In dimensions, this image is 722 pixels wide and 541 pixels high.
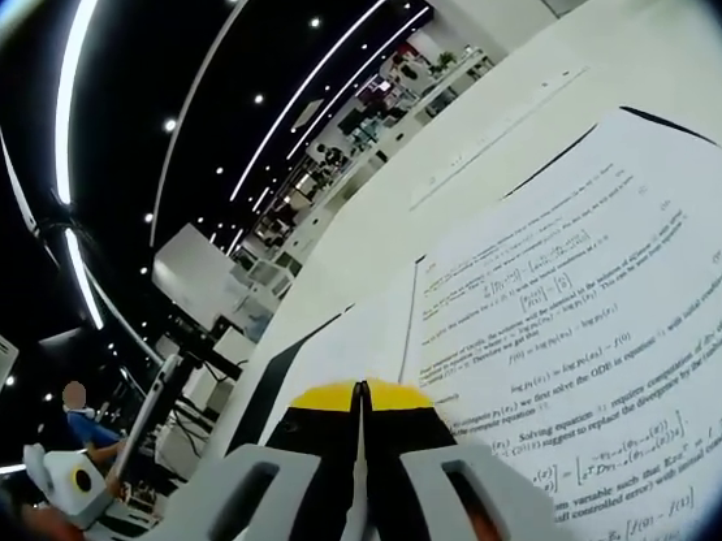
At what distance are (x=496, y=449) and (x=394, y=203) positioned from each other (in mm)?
394

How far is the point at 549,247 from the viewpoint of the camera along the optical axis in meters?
0.104

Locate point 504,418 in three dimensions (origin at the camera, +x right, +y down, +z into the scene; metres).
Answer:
(0.048, 0.050, 0.074)

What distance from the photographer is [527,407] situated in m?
0.069

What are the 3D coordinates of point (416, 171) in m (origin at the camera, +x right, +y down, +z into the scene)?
(0.100, -0.177, 0.461)

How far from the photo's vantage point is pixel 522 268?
112 mm

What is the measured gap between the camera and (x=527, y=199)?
0.459ft

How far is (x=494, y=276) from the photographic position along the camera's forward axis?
12.6 cm

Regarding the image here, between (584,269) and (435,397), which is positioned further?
(435,397)

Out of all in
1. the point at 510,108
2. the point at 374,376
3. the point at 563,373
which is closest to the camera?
the point at 563,373

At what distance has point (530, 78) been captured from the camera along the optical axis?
0.291 meters

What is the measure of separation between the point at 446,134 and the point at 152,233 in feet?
15.286

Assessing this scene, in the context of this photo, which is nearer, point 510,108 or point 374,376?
point 374,376

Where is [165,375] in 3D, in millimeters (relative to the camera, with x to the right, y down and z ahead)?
(-308, 169, 332)

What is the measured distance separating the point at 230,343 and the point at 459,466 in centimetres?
216.3

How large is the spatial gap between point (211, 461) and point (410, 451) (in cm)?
40.8

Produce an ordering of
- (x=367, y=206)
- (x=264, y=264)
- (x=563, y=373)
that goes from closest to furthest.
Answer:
(x=563, y=373) → (x=367, y=206) → (x=264, y=264)

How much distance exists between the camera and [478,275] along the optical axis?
138 millimetres

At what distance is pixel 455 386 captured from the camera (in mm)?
101

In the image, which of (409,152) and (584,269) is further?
(409,152)

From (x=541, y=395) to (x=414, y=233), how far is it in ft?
0.733

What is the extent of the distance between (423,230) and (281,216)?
16.918 feet

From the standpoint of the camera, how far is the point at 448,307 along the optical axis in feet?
0.464
